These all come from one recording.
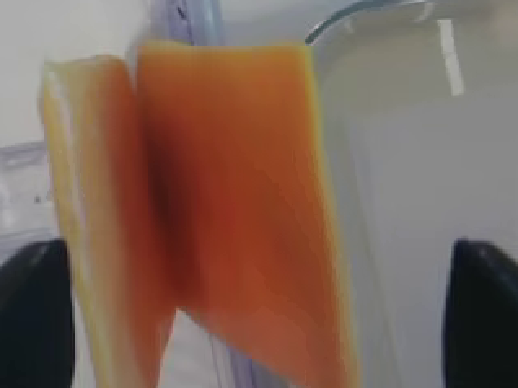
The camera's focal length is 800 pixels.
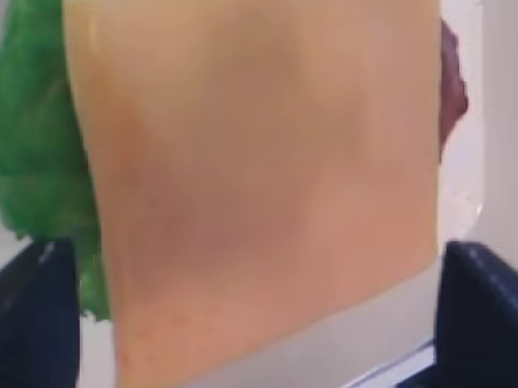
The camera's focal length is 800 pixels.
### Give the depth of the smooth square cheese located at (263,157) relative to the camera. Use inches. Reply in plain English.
The smooth square cheese located at (263,157) sits 6.3 inches from the camera.

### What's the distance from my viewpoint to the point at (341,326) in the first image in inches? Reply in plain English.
Looking through the camera, the point at (341,326) in the first image is about 7.2 inches away.

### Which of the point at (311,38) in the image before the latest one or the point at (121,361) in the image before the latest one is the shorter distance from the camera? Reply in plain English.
Comparing how far the point at (311,38) in the image before the latest one and the point at (121,361) in the image before the latest one are from the camera, the nearer is the point at (121,361) in the image before the latest one.

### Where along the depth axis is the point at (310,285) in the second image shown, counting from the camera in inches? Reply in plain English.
The camera's distance to the point at (310,285) in the second image shown comes out to 7.0 inches.

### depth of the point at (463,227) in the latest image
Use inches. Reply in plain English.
The point at (463,227) in the latest image sits 11.5 inches from the camera.

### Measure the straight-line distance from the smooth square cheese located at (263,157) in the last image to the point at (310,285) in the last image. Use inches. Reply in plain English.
The distance from the smooth square cheese located at (263,157) in the last image to the point at (310,285) in the last image is 1.4 inches.

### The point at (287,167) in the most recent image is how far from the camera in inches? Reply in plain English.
From the lens, the point at (287,167) in the most recent image is about 6.4 inches away.

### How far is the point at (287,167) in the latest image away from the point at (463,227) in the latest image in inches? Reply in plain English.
The vector from the point at (287,167) in the latest image to the point at (463,227) in the latest image has a length of 5.8 inches.

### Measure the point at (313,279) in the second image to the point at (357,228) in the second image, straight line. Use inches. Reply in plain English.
The straight-line distance between the point at (313,279) in the second image and the point at (357,228) in the second image is 0.6 inches.

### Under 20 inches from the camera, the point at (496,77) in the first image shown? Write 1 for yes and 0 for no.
1

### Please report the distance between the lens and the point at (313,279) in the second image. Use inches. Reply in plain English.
The range from the camera to the point at (313,279) in the second image is 7.0 inches.

